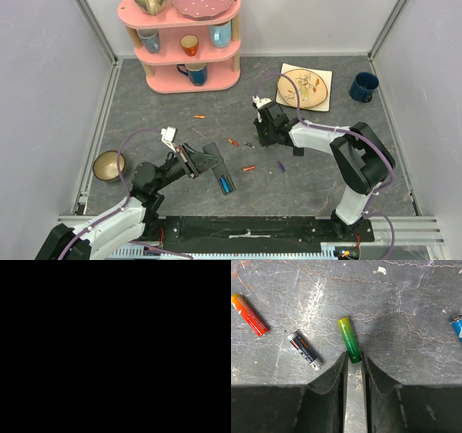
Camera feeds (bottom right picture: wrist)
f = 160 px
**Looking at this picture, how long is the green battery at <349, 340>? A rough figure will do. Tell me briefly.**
About 4 cm, I think.

